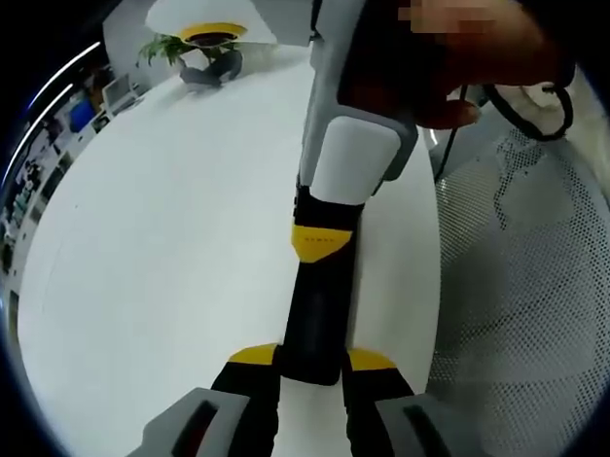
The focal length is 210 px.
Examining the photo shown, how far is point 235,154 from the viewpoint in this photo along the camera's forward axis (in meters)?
0.227

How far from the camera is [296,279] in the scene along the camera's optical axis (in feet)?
0.457

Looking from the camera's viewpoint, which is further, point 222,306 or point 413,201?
point 413,201

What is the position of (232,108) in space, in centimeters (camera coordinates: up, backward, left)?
(21.6, -30.5, 13.1)

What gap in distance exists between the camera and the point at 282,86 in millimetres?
355

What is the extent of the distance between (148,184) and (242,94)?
25.9 centimetres

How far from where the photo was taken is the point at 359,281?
0.142 m

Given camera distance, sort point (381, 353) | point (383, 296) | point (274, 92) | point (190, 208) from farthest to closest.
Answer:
point (274, 92) → point (190, 208) → point (383, 296) → point (381, 353)

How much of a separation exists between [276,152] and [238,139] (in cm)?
6.5

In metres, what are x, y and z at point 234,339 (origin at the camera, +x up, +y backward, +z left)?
(-0.077, -0.124, 0.051)

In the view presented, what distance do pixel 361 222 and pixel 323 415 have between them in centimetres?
15.3

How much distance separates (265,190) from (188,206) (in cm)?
8.4

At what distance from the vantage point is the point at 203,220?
0.583 feet

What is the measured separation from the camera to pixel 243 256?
0.518ft

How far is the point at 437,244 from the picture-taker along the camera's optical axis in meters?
0.154

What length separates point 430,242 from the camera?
155 millimetres

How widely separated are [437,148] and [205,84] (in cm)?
49.6

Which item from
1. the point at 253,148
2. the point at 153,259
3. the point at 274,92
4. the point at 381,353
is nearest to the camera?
the point at 381,353

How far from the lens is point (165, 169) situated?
0.738ft

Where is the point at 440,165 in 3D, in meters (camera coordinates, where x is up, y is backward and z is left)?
(0.082, -0.207, -0.166)

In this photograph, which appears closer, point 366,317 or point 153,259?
point 366,317

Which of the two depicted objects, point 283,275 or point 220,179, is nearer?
point 283,275

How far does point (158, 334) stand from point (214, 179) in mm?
165
